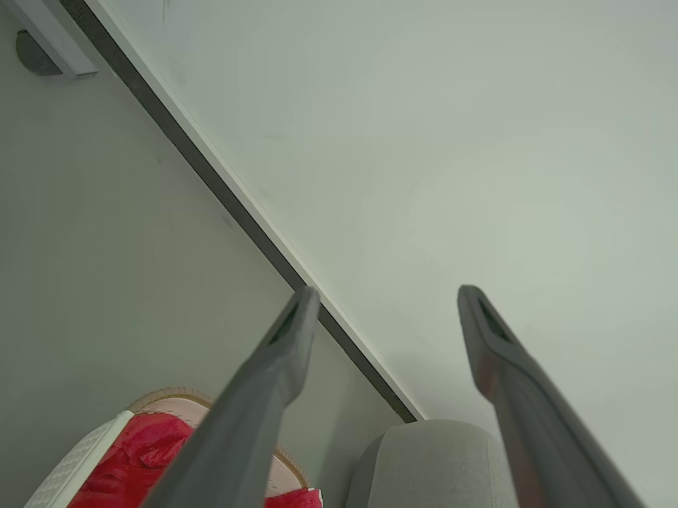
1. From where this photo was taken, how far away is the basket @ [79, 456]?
about 29.9 cm
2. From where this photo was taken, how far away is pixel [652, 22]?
about 42.9 cm
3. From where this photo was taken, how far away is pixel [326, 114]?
about 61.9 cm
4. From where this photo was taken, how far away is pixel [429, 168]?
about 61.7 cm
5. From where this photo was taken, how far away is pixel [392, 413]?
about 97.0 cm
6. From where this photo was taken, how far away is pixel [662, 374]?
about 68.9 cm
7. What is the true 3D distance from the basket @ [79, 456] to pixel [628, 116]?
about 80.1 cm
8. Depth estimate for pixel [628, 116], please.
about 49.1 cm
